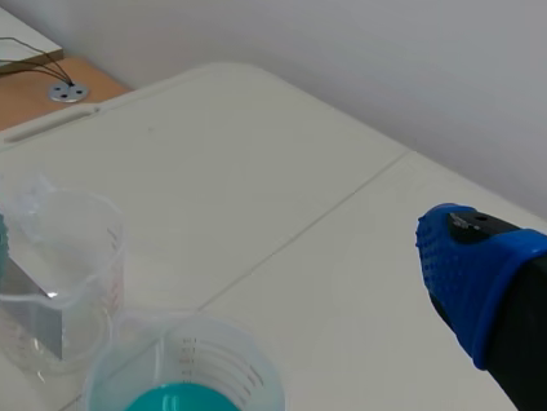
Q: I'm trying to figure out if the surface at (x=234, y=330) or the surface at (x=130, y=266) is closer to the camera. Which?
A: the surface at (x=234, y=330)
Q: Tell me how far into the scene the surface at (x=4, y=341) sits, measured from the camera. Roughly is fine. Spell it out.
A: three hundred thirty-two millimetres
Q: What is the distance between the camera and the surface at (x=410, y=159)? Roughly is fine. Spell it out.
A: five hundred eighty-six millimetres
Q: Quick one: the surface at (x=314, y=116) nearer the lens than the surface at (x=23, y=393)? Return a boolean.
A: false
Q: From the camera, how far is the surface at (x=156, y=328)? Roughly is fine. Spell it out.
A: two hundred seventy-eight millimetres
